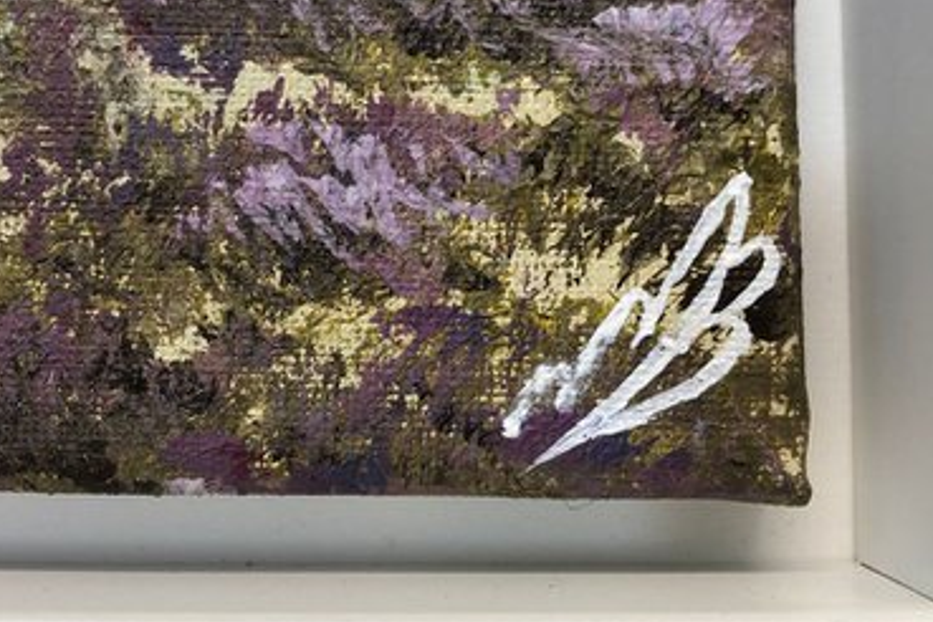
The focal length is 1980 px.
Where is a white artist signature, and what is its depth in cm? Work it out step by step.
Location: (668, 340)
Opposite edges: (532, 463), (769, 238)
Span in the image = √((769 − 532)² + (463 − 238)²) = 327 px
True span ≈ 2.9 cm
Distance from the camera = focal length × true span / span in the image = 1980 × 2.9 / 327 = 17.6 cm
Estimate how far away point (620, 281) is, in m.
0.176
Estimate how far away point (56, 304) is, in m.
0.175
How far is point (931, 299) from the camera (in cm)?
17.5
